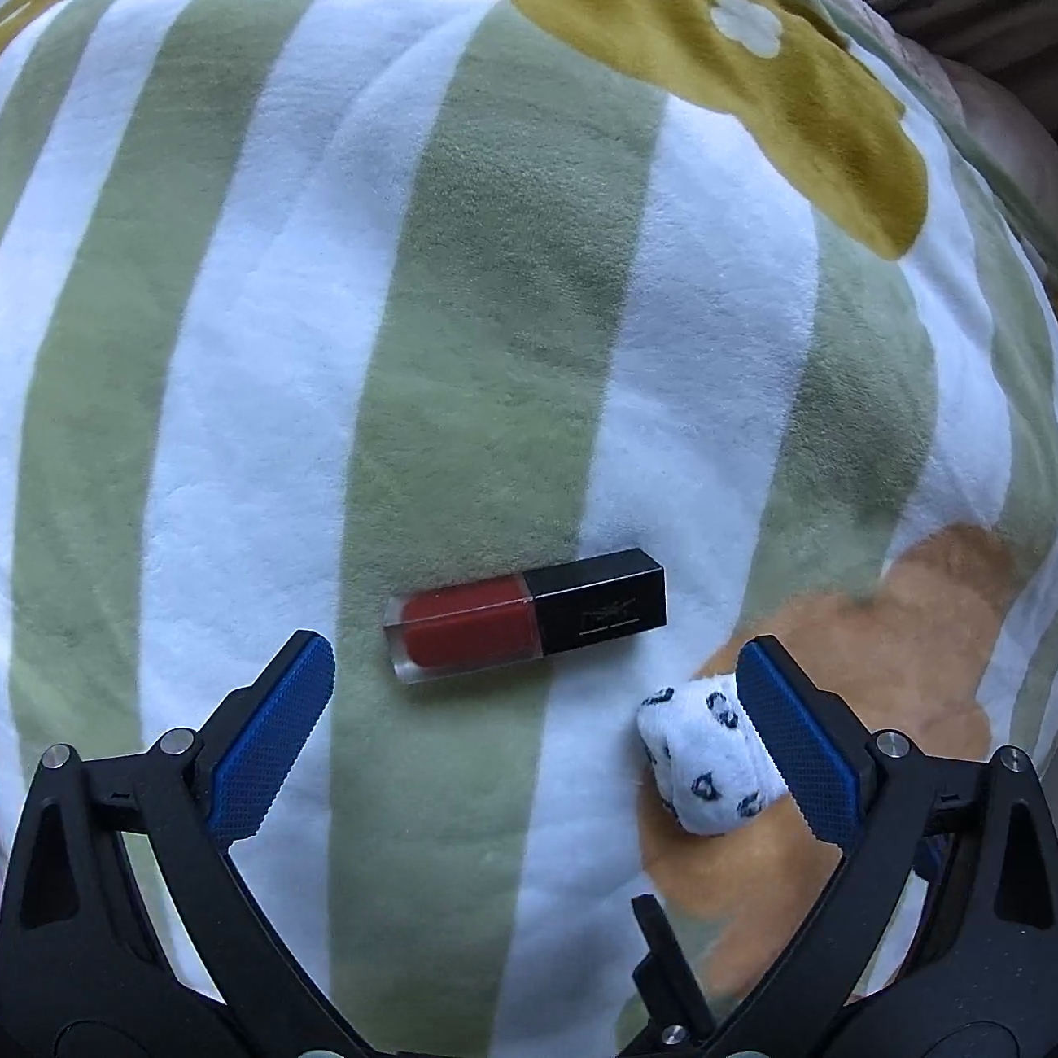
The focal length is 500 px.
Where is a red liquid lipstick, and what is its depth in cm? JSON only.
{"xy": [457, 630], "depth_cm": 13.5}
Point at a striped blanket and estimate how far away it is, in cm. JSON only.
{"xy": [281, 313], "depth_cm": 13.3}
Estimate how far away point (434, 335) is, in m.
0.141
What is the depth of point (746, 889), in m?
0.159
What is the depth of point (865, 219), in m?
0.173
